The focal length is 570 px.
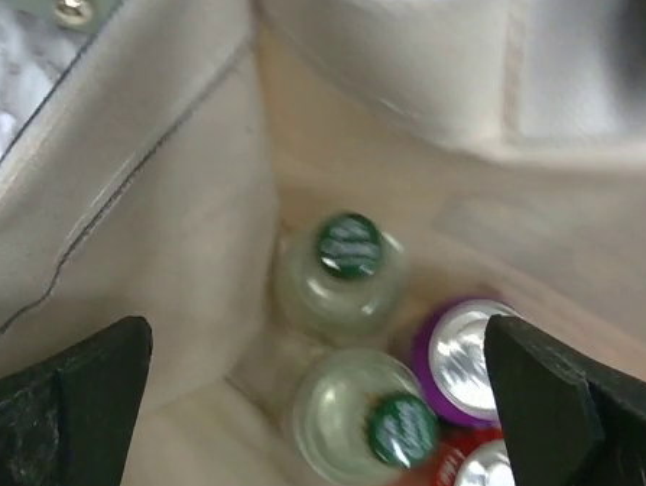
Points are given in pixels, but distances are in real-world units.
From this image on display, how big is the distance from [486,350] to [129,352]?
9.0cm

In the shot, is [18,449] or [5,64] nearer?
[18,449]

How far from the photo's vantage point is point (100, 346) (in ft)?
0.40

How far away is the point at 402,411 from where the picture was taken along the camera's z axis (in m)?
0.23

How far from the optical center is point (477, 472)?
0.851ft

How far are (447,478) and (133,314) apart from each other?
17.8cm

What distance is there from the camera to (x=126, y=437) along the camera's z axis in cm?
13.2

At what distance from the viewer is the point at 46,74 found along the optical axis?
388 mm

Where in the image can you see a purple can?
(460,359)

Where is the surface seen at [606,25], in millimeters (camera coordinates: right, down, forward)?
(53, -40, 104)

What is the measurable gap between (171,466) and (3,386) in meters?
0.25

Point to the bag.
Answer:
[169,195]

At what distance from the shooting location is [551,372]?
0.339 feet

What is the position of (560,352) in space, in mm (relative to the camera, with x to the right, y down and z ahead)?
(47, 22, 110)

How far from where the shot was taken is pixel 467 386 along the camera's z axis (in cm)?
25.6

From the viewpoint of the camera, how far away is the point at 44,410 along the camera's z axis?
96 mm
